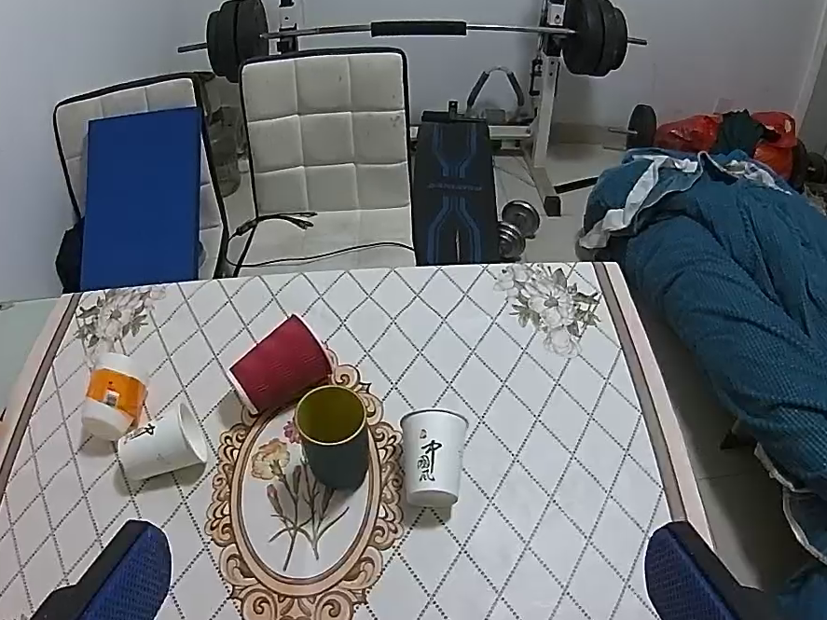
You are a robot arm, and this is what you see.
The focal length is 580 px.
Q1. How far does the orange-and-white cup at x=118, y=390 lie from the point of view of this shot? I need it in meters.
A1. The depth of the orange-and-white cup at x=118, y=390 is 0.624 meters.

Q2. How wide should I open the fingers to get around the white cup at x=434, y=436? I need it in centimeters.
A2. The estimated width of the white cup at x=434, y=436 is 6.1 centimeters.

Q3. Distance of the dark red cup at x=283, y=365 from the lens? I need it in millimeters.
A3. The distance between the lens and the dark red cup at x=283, y=365 is 643 millimeters.

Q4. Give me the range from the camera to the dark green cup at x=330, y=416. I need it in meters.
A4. The camera is separated from the dark green cup at x=330, y=416 by 0.576 meters.

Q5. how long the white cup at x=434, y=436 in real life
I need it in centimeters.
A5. Physically, the white cup at x=434, y=436 is about 10.1 centimeters in length.

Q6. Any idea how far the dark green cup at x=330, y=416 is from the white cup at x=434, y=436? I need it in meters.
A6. A straight line from the dark green cup at x=330, y=416 to the white cup at x=434, y=436 would be 0.108 meters long.

